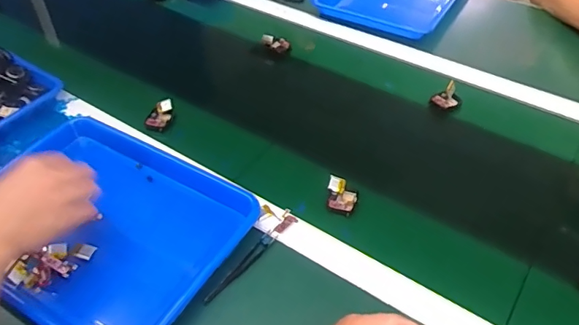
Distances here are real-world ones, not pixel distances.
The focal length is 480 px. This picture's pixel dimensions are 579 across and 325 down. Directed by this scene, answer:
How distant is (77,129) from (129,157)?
3.97 inches

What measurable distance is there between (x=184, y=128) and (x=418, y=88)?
14.63 inches

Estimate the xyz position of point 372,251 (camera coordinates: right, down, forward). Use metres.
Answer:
(0.107, 0.115, 0.612)

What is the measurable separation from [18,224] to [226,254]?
8.13 inches

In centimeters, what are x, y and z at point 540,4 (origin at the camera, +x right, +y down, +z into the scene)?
(48.4, -30.4, 93.0)

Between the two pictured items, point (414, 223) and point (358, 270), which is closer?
point (358, 270)

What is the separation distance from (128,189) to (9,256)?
0.197m

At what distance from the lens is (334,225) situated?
60.8 centimetres

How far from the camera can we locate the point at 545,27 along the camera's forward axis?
94.2cm

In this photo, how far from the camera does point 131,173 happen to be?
2.099 feet

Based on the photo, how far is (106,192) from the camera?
0.642 meters

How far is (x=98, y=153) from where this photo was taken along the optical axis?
666 mm

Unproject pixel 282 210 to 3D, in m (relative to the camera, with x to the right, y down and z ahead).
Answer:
(-0.008, 0.062, 0.604)

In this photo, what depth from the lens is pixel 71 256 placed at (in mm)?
538

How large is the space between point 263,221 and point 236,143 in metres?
0.164

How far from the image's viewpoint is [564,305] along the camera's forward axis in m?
0.522

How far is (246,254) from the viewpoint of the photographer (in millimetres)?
545

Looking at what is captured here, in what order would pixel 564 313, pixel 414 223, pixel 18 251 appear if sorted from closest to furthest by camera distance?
pixel 18 251, pixel 564 313, pixel 414 223

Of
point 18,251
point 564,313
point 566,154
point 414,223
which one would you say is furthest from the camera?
point 566,154

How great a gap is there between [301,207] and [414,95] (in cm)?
28.9

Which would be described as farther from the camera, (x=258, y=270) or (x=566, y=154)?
(x=566, y=154)

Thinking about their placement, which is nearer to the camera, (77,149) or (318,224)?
(318,224)

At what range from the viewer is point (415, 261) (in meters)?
0.612
